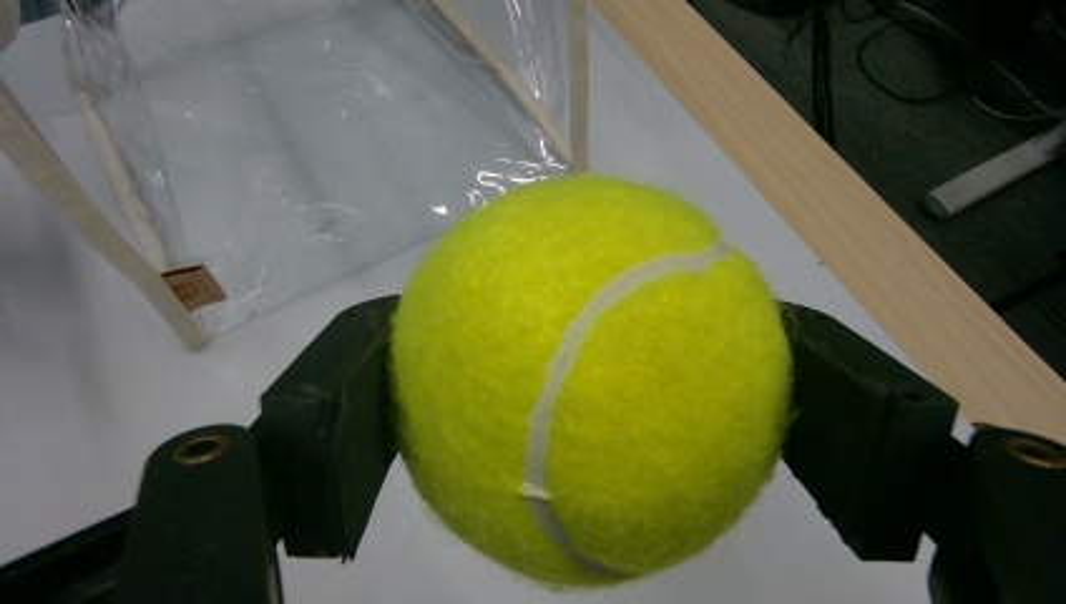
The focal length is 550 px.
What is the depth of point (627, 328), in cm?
7.0
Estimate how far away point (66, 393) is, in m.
0.268
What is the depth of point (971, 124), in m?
1.323
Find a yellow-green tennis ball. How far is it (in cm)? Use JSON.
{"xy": [594, 361], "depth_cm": 6.9}
